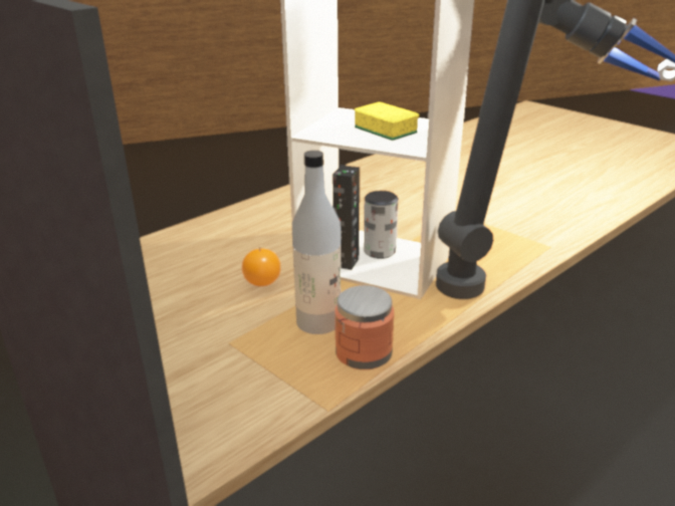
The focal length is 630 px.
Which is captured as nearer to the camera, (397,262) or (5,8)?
(5,8)

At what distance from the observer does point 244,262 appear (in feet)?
3.780

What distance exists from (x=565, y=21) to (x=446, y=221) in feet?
1.325

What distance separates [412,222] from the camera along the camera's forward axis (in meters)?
1.404

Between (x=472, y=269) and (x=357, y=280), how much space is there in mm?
210

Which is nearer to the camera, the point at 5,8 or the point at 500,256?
the point at 5,8

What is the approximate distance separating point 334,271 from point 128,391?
1.323 feet

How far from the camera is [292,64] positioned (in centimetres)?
105.0

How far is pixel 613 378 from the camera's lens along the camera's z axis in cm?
211.1

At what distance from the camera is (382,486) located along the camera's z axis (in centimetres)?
173.2

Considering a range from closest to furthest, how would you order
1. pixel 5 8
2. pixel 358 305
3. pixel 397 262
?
pixel 5 8
pixel 358 305
pixel 397 262

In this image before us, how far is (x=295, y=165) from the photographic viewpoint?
1.132m

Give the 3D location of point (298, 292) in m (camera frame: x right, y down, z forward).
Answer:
(-0.063, 0.064, 1.022)

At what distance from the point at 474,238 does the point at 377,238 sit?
0.695 ft

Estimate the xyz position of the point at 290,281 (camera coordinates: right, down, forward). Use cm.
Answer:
(-8.8, 5.4, 119.2)

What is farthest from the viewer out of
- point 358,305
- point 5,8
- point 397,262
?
point 397,262

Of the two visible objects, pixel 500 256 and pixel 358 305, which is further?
pixel 500 256

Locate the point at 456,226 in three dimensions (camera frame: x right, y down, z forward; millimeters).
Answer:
(204, -46, 1092)

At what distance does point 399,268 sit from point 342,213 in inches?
6.34

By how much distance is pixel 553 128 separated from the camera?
1.957m

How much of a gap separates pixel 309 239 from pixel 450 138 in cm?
32.2

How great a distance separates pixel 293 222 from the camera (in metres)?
0.975

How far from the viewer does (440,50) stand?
0.934m
